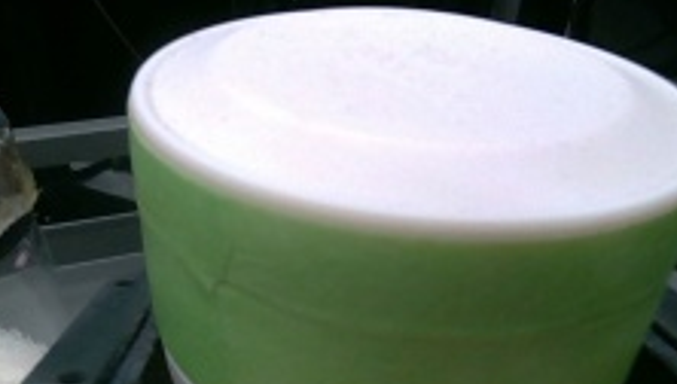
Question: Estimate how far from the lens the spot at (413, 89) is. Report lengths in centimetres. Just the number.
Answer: 6.9

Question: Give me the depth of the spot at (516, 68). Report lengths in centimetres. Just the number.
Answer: 7.5

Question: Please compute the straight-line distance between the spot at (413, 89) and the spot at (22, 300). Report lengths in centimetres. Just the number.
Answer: 8.4

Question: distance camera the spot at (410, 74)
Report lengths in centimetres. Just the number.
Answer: 7.2

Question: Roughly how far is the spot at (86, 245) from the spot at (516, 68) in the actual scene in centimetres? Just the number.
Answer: 22.3

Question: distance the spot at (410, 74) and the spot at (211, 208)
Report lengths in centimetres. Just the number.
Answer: 2.9

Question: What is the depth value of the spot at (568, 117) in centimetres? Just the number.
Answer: 6.6

